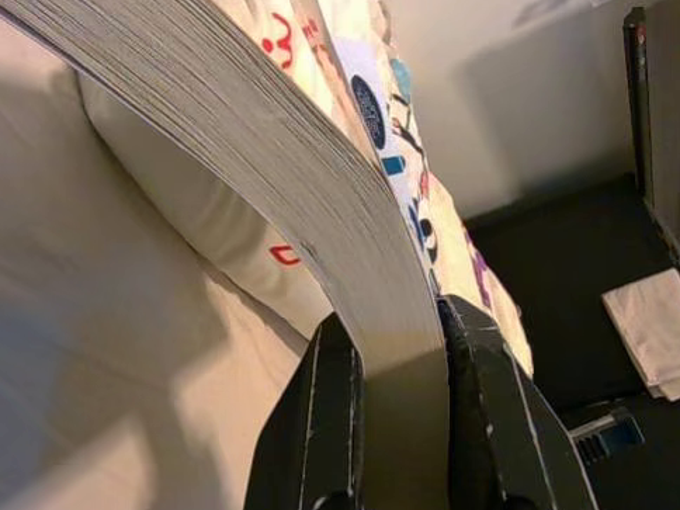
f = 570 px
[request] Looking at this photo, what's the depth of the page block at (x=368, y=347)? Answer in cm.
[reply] 7.8 centimetres
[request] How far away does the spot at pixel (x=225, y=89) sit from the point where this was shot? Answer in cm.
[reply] 6.8 centimetres
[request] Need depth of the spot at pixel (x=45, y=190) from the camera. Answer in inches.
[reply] 8.4 inches
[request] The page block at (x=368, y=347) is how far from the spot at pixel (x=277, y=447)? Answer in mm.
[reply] 18 millimetres
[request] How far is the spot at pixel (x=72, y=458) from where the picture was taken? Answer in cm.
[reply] 19.0 centimetres
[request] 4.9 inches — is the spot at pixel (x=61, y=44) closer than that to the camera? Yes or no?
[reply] Yes
